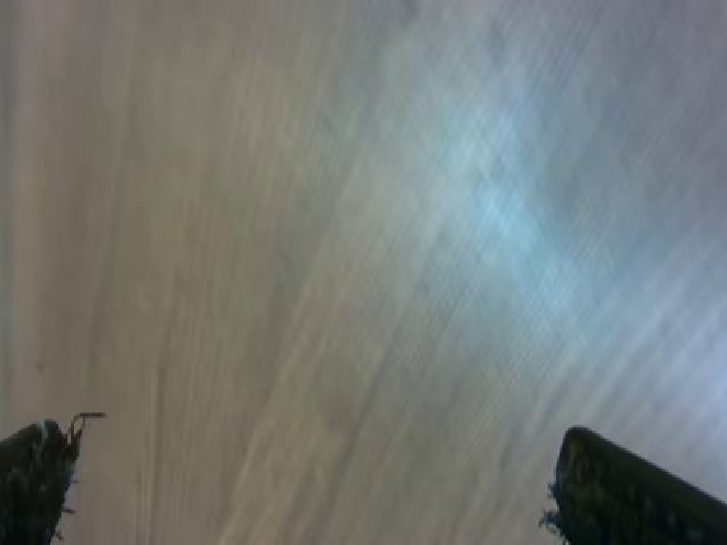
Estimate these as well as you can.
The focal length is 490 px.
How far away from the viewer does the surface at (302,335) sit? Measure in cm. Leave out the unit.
36.9
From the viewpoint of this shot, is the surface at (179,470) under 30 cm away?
no
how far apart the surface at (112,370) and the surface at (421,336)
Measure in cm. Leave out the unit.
35.6
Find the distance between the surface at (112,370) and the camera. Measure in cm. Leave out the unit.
50.0
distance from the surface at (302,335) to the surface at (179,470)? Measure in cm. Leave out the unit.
24.2
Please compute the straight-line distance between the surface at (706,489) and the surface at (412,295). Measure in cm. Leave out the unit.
18.4
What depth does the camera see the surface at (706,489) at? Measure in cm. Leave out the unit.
27.2
